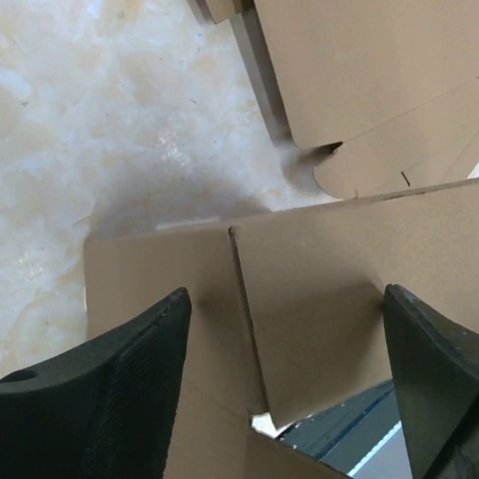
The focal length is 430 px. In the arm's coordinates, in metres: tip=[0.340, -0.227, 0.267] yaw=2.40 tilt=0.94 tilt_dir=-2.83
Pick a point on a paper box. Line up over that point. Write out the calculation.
Paper box: at (286, 273)
Spot straight below the gripper: (289, 295)
Offset right in the image ~ -0.001 m
Offset up in the image ~ 0.007 m
Image right, in the arm's axes = (cos(yaw), sin(yaw)) = (cos(2.40), sin(2.40)) = (-0.737, 0.675)
Image up, in the arm's axes = (-sin(yaw), cos(yaw)) = (-0.675, -0.737)
Move = offset right * image right + offset up * image up = -0.001 * (-0.737, 0.675) + 0.007 * (-0.675, -0.737) = (-0.004, -0.006) m
Goal = tip + move = (0.340, -0.227) + (-0.004, -0.006) = (0.336, -0.233) m
Length of the move = sqrt((-0.004)**2 + (-0.006)**2) = 0.007 m
Lined up before moving (within 0.02 m)? 0.007 < 0.02, so yes
